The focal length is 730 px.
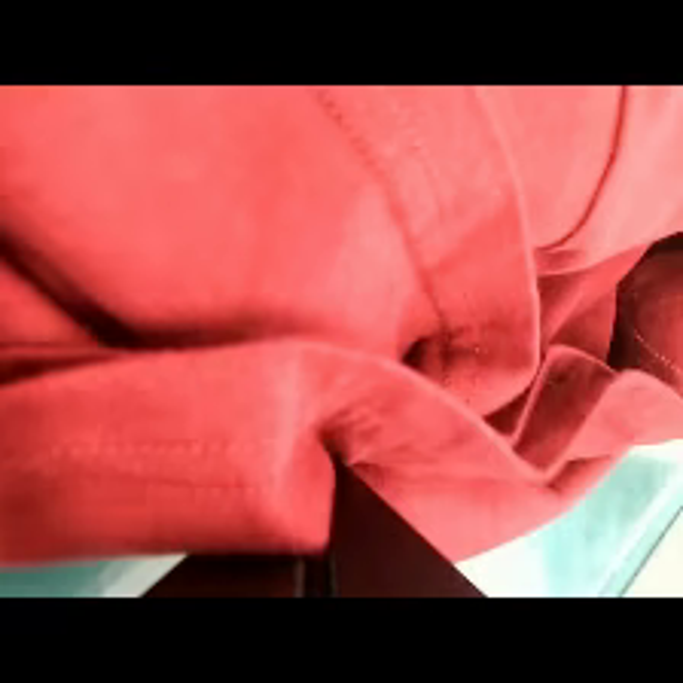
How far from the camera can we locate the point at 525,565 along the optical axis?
0.274m

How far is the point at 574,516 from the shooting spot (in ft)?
0.973

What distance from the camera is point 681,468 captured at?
0.377m

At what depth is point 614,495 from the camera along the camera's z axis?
32.2cm

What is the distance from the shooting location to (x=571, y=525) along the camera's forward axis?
296mm
